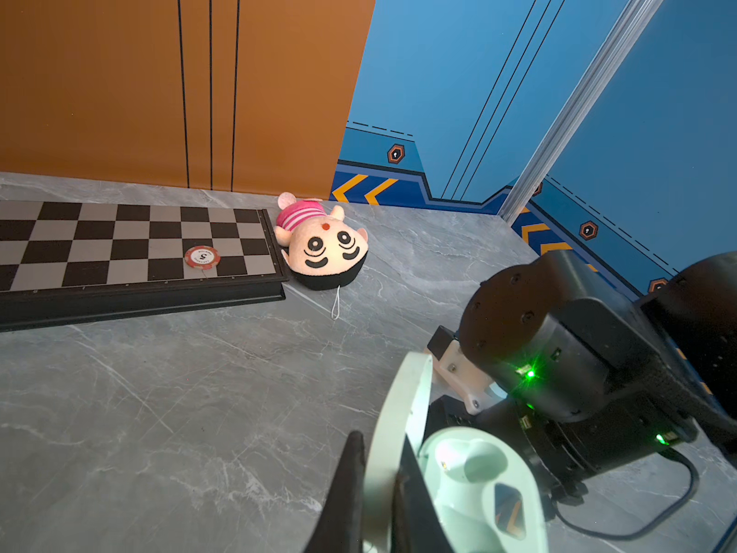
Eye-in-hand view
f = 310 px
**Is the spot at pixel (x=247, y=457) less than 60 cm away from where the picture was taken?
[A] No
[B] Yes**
B

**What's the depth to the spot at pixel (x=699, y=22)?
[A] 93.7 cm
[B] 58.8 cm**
B

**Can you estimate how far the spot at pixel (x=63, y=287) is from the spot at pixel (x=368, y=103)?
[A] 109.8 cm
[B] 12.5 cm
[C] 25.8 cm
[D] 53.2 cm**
D

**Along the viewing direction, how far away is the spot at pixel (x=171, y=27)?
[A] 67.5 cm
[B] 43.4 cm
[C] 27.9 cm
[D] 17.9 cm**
B

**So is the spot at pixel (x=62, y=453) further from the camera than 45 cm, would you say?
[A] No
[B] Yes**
A

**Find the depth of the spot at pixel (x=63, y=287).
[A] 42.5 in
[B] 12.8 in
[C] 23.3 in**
B

